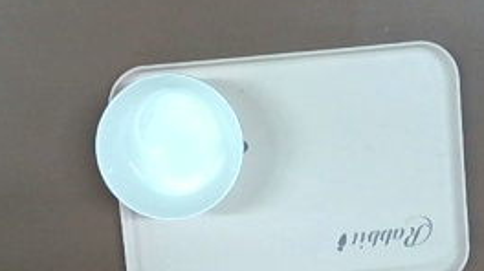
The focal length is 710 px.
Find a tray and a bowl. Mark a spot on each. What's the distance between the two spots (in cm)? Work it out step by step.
Tray: pixel (374, 147), depth ≈ 62.8 cm
Bowl: pixel (171, 147), depth ≈ 61.0 cm
Offset across the image ≈ 17.8 cm
Depth offset = 62.8 − 61.0 = 1.8 cm
Total distance = √(offset across the image² + depth offset²) = √(17.8² + 1.8²) = 17.9 cm
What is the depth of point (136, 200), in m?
0.583
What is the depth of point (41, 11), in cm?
61.7
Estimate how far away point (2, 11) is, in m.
0.617
